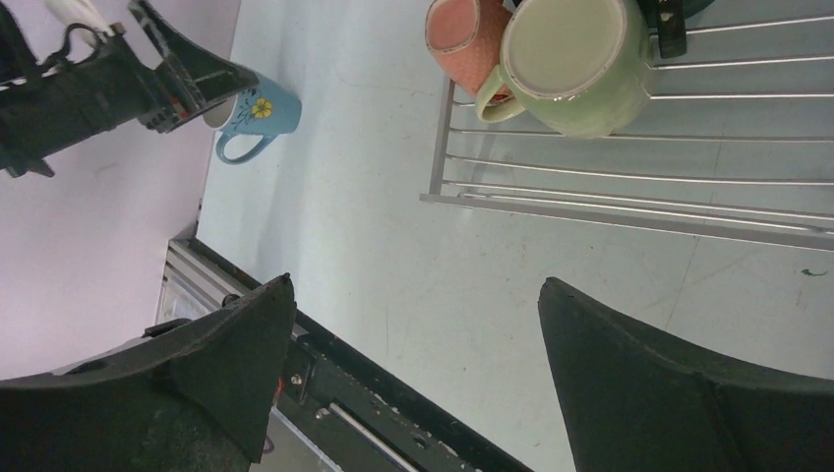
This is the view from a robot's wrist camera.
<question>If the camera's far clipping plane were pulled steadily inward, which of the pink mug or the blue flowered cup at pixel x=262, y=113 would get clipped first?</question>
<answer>the blue flowered cup</answer>
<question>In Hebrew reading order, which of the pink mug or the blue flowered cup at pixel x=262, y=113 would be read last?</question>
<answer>the blue flowered cup</answer>
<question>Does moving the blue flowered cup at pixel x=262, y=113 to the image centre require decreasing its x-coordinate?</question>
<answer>no</answer>
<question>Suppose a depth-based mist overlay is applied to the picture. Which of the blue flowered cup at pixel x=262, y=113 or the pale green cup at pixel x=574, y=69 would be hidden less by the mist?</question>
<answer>the pale green cup</answer>
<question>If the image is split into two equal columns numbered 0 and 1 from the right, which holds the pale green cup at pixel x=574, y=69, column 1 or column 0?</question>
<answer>column 0</answer>
